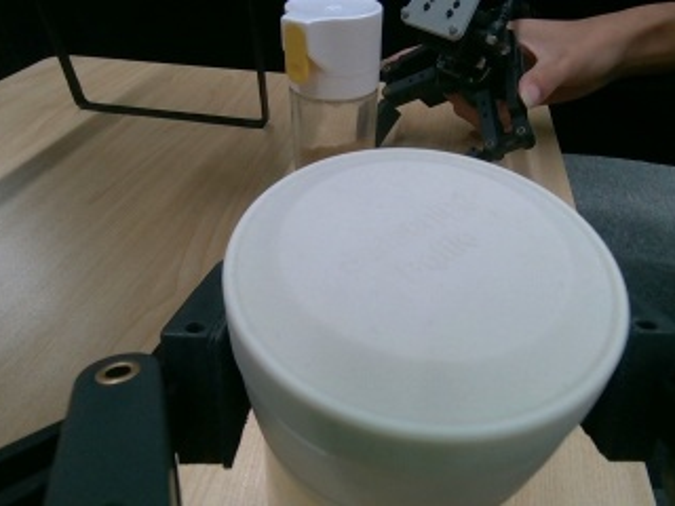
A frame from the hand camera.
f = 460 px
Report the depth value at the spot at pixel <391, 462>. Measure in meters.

roughly 0.059 m

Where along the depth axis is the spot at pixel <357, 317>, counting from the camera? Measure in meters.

roughly 0.067 m

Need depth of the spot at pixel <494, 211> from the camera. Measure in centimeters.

roughly 8.3 cm

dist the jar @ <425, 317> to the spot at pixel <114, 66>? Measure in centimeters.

roughly 55.6 cm

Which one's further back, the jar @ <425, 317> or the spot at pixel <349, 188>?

the spot at pixel <349, 188>

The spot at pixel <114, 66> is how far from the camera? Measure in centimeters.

roughly 51.0 cm

